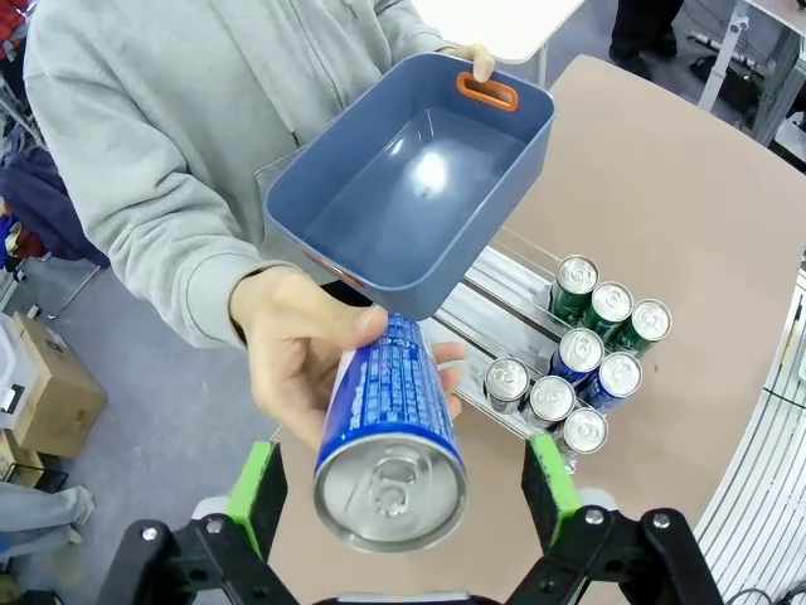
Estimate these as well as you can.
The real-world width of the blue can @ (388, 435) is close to 40 millimeters.
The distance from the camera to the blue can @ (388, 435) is 121 millimeters.
